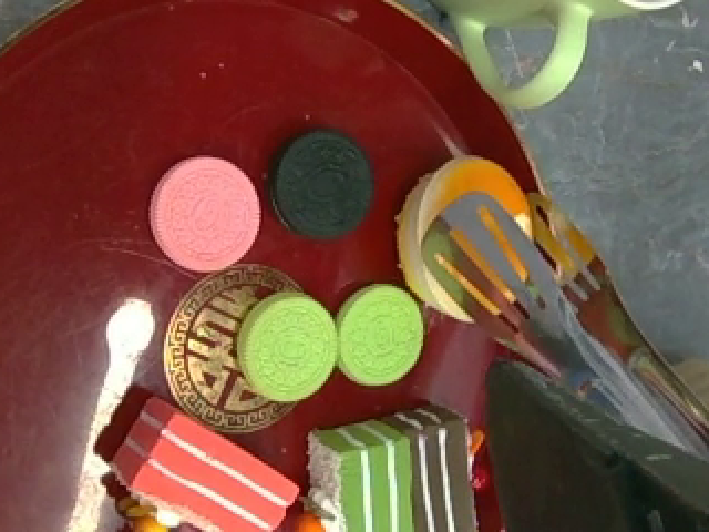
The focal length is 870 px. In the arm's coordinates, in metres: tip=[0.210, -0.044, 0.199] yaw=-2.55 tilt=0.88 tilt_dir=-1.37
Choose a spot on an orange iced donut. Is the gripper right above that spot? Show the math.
Orange iced donut: pixel (453, 200)
Spot straight below the gripper: (25, 288)
Gap right in the image ≈ 0.165 m
Gap up in the image ≈ 0.031 m
Image right, in the arm's axes = (cos(yaw), sin(yaw)) = (cos(-2.55), sin(-2.55)) = (-0.830, -0.558)
Image up, in the arm's axes = (-sin(yaw), cos(yaw)) = (0.558, -0.830)
Move = gap right · image right + gap up · image up = 0.165 · (-0.830, -0.558) + 0.031 · (0.558, -0.830) = (-0.120, -0.118) m
Target = tip + move = (0.210, -0.044) + (-0.120, -0.118) = (0.090, -0.162) m
Length of the move = √((-0.120)² + (-0.118)²) = 0.168 m
Lined up (within 0.02 m)? 0.168 ≥ 0.02, so no
